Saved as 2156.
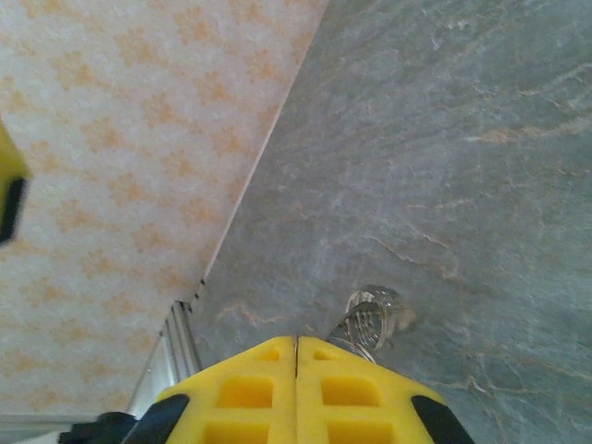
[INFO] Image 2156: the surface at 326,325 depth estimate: 33.2 centimeters
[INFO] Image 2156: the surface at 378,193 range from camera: 32.8 centimeters
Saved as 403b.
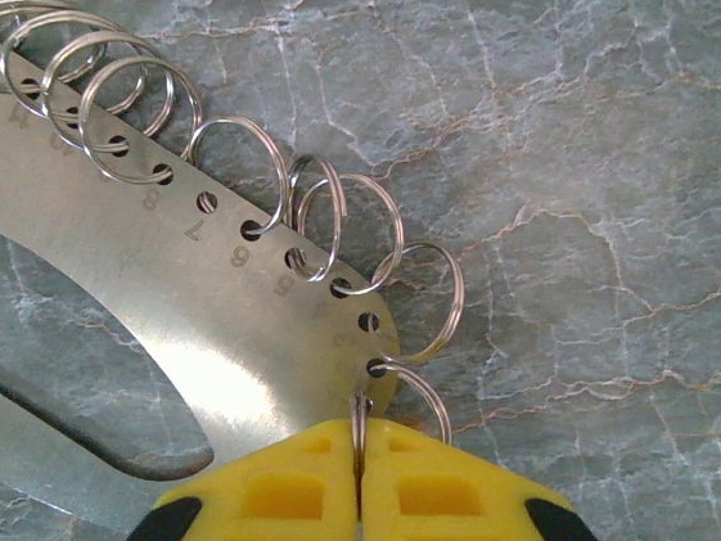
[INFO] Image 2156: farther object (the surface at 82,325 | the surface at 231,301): the surface at 82,325
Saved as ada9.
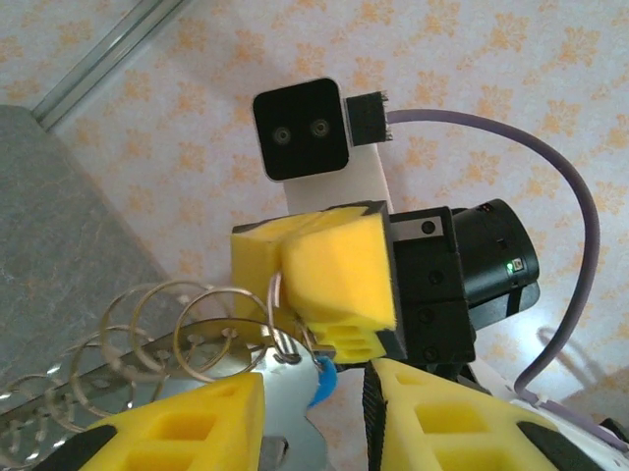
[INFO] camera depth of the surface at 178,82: 61.6 centimeters
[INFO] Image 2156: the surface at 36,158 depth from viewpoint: 53.4 centimeters
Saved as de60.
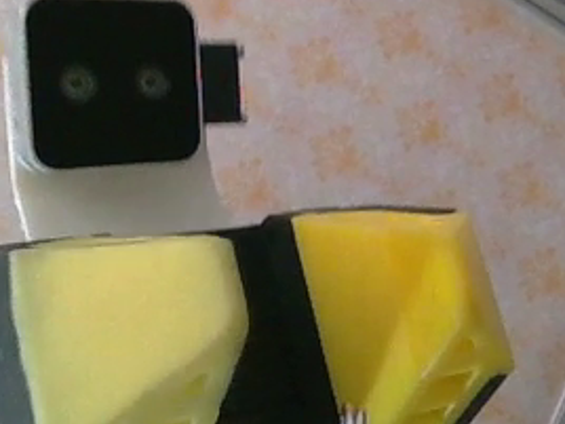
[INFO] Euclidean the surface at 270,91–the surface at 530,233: 30.2 centimeters
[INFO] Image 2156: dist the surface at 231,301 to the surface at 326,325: 21.1 centimeters
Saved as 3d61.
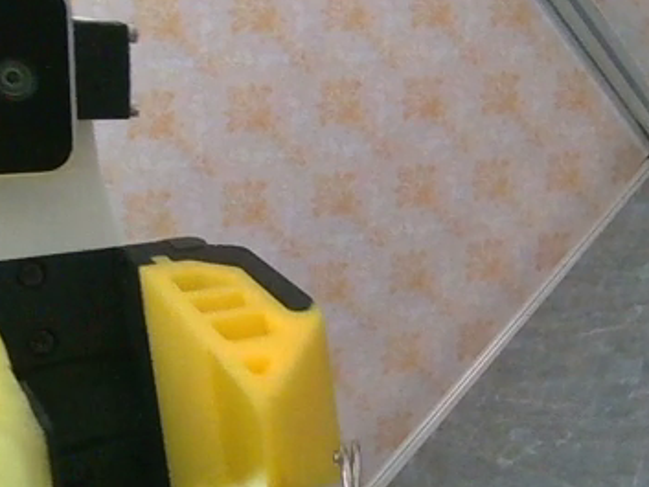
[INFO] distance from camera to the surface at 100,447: 16.3 centimeters
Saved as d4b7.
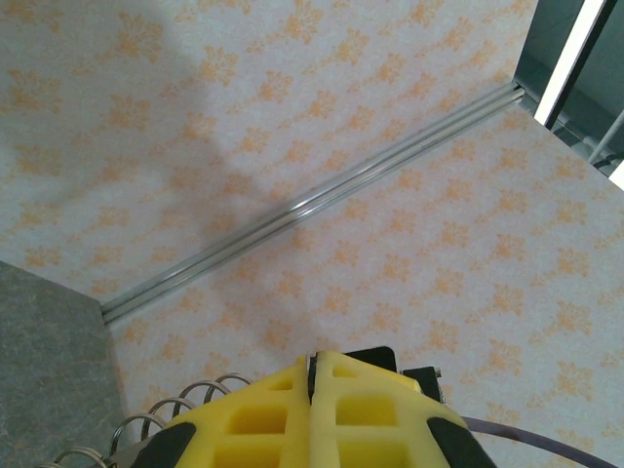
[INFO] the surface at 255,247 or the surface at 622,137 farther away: the surface at 622,137
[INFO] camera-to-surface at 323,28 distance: 49.6 centimeters
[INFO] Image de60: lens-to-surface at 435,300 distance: 14.1 centimeters
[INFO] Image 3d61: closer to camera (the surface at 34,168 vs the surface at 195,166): the surface at 34,168
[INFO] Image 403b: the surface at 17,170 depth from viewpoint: 10.1 centimeters
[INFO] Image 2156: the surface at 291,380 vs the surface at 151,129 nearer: the surface at 291,380
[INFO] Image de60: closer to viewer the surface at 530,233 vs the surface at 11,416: the surface at 11,416
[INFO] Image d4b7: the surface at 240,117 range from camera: 54.9 centimeters
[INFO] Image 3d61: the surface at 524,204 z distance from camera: 82.5 centimeters
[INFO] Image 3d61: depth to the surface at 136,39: 65.5 centimeters
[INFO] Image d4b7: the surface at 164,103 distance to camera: 48.2 centimeters
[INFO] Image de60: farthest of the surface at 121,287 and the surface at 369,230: the surface at 369,230
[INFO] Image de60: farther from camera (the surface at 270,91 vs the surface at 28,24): the surface at 270,91
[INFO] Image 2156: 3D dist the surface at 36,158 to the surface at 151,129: 16.9 centimeters
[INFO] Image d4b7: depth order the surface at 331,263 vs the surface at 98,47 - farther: the surface at 331,263
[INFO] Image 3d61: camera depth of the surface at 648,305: 62.1 centimeters
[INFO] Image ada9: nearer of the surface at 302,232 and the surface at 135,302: the surface at 302,232
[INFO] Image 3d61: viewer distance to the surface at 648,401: 54.6 centimeters
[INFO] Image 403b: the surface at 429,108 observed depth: 9.5 centimeters
